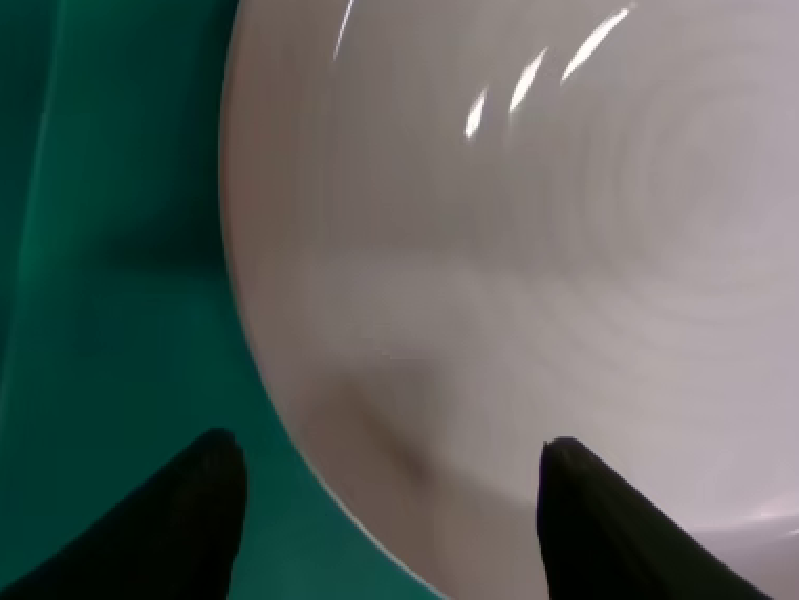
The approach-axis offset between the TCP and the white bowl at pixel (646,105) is 5.2 cm.
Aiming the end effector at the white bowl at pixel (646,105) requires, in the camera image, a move up.
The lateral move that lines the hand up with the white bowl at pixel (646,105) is 4.8 cm to the right.
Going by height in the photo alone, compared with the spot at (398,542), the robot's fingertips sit higher.
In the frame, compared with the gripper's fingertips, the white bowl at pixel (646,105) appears higher.
